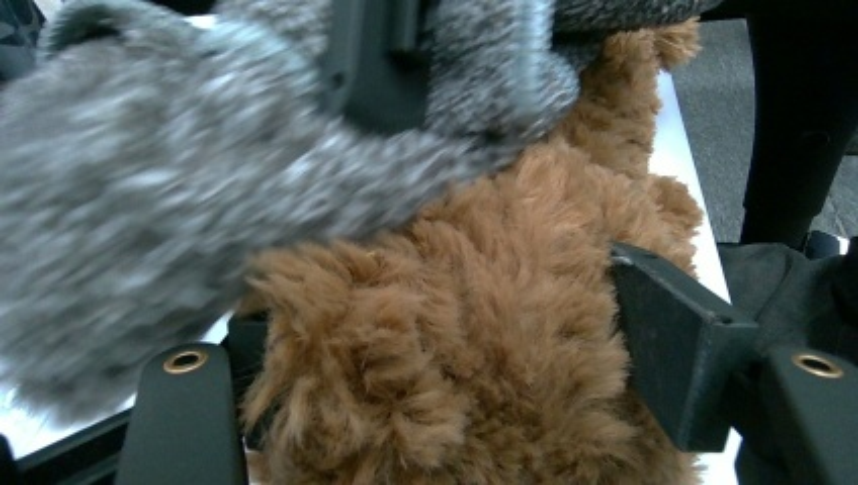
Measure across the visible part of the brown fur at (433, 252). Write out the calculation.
Physical size ≈ 10.3 cm
Opposite edges: (266, 252), (695, 252)
Size in pixels = 695 - 266 = 429 px
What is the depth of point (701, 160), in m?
1.12
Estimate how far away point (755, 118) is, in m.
0.38
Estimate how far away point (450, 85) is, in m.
0.11
